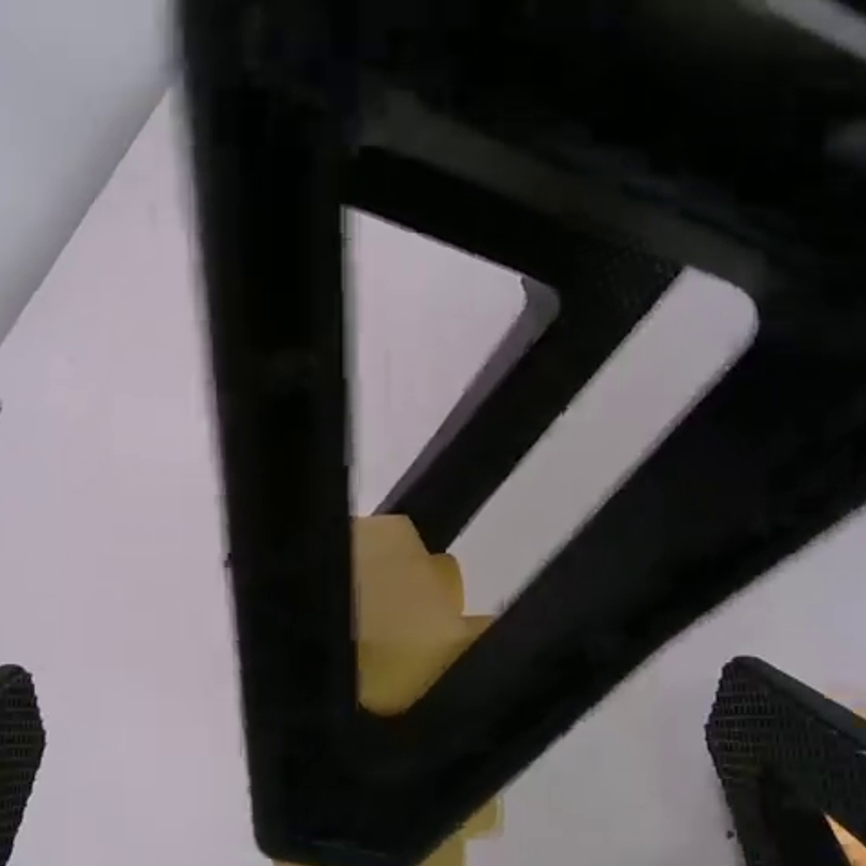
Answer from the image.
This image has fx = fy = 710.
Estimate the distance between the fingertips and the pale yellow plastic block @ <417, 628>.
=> roughly 0.035 meters
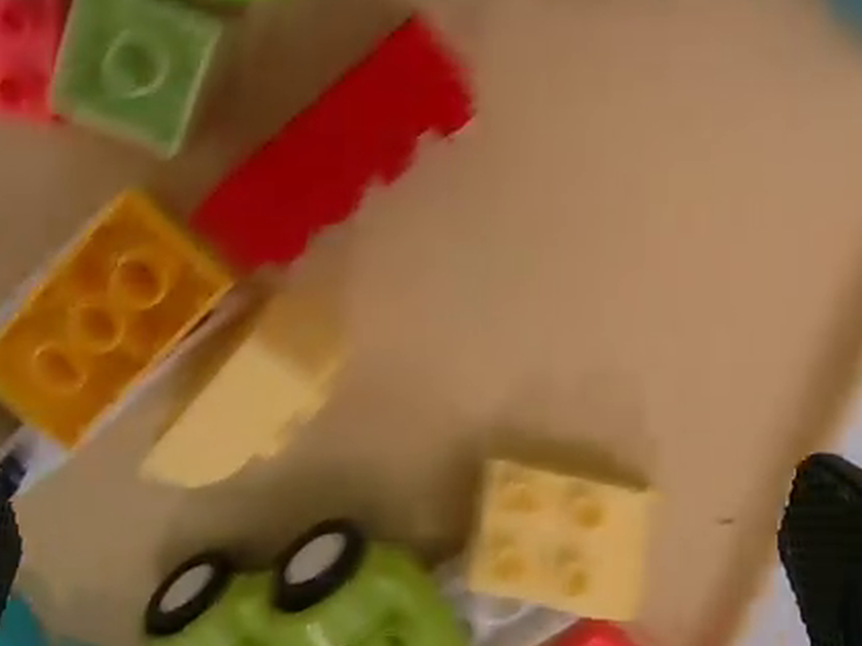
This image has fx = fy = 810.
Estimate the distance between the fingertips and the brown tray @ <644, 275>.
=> roughly 0.130 meters
